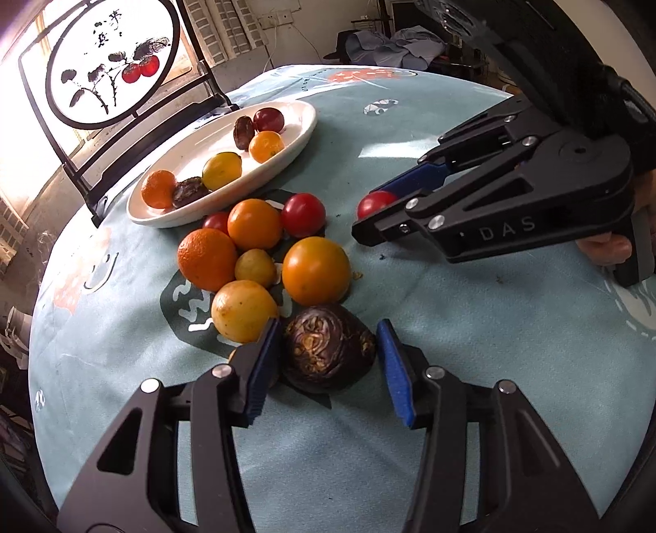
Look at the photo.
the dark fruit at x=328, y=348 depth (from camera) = 0.102 m
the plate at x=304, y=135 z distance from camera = 0.206 m
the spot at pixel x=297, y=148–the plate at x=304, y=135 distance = 0.013 m
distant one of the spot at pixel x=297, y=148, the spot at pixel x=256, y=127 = The spot at pixel x=256, y=127
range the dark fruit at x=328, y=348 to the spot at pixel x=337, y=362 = 0.007 m
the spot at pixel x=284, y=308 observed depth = 0.148 m
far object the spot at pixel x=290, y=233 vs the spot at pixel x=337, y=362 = The spot at pixel x=290, y=233
